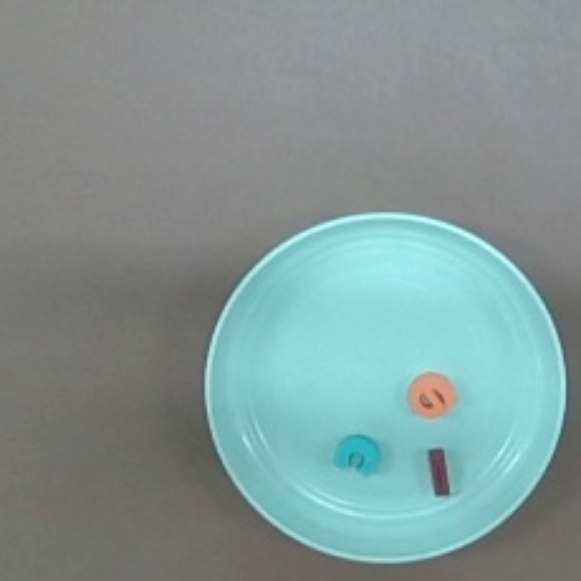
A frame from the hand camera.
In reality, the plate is 196 mm wide.
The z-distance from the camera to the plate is 552 mm.
